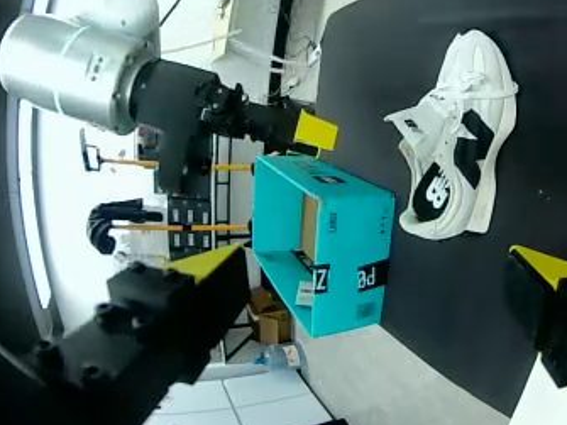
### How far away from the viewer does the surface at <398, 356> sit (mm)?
1933 millimeters.

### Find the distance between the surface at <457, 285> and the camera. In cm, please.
50.5 centimeters.

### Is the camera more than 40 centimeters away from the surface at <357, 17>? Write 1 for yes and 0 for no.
1

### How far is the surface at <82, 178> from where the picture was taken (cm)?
300.7 centimeters.

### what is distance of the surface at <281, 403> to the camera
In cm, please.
300.7 centimeters.

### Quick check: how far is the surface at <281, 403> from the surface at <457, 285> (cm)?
303.4 centimeters.

